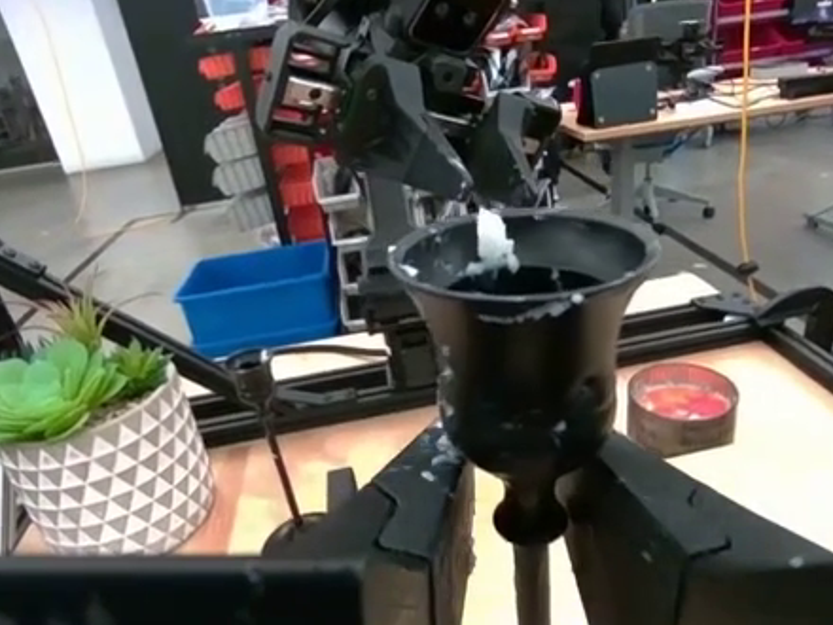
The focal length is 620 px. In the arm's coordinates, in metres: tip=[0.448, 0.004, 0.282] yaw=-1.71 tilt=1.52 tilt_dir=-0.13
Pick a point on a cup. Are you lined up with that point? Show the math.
Cup: at (517, 517)
Going straight down, the gripper lands at: (509, 431)
Gap right in the image ≈ -0.001 m
Gap up in the image ≈ -0.021 m
Image right, in the arm's axes = (cos(yaw), sin(yaw)) = (cos(-1.71), sin(-1.71)) = (-0.139, -0.990)
Image up, in the arm's axes = (-sin(yaw), cos(yaw)) = (0.990, -0.139)
Move = gap right × image right + gap up × image up = -0.001 × (-0.139, -0.990) + (-0.021) × (0.990, -0.139) = (-0.021, 0.004) m
Target = tip + move = (0.448, 0.004) + (-0.021, 0.004) = (0.427, 0.008) m
Length of the move = √((-0.021)² + 0.004²) = 0.021 m
Lined up (within 0.02 m)? 0.021 ≥ 0.02, so no
